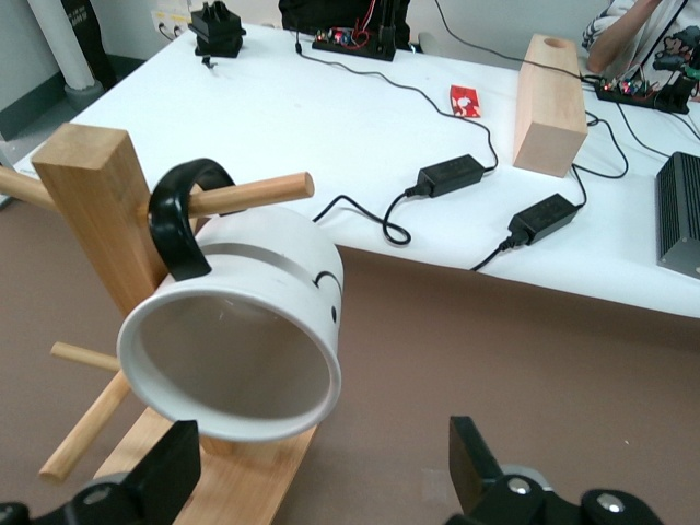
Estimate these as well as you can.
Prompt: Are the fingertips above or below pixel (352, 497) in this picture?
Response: above

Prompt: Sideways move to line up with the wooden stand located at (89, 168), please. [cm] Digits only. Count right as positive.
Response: -8.3

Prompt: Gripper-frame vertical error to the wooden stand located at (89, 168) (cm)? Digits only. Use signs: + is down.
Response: -9.8

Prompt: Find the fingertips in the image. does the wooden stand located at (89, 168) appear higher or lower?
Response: higher

